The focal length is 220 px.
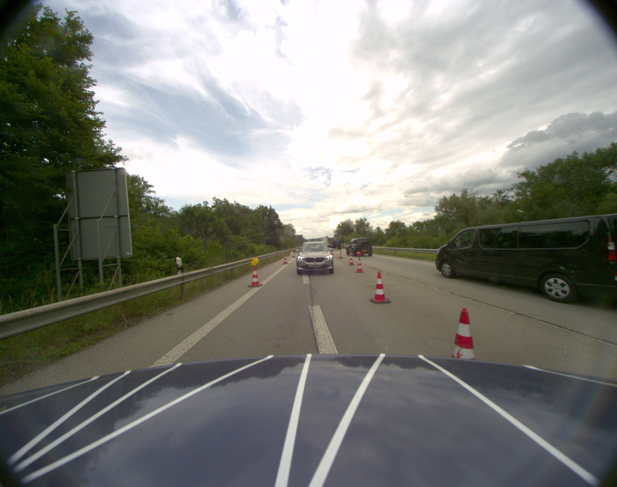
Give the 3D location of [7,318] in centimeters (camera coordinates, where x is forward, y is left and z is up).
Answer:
(540, 754, -180)

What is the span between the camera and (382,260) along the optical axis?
18.4 meters

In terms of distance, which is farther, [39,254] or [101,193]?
[39,254]

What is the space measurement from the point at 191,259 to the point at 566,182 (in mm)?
72820

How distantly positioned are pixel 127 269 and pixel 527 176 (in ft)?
257

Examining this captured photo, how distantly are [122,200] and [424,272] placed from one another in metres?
12.0

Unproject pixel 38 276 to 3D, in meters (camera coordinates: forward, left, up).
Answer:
(6.12, 7.65, -0.86)

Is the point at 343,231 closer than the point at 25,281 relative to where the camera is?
No

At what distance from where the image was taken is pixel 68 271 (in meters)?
6.59

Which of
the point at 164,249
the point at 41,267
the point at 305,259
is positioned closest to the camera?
the point at 41,267

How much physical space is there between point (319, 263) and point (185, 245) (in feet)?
23.3

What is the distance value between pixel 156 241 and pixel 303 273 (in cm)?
748

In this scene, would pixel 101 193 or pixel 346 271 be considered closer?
pixel 101 193

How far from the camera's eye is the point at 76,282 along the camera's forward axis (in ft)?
18.8

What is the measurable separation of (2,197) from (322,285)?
885 cm

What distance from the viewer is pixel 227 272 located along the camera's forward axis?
9.68m

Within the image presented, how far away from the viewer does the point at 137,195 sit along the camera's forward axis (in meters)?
7.36

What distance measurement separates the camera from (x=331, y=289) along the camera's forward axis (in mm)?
7689

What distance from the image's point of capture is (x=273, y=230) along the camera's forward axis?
4046 cm

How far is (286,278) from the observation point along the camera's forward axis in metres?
10.3

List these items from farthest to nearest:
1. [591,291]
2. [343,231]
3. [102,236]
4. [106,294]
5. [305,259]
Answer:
[343,231], [305,259], [102,236], [106,294], [591,291]

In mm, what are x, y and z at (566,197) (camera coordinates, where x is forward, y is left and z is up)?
(46848, -55549, 10472)

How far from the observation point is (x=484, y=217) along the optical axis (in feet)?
111
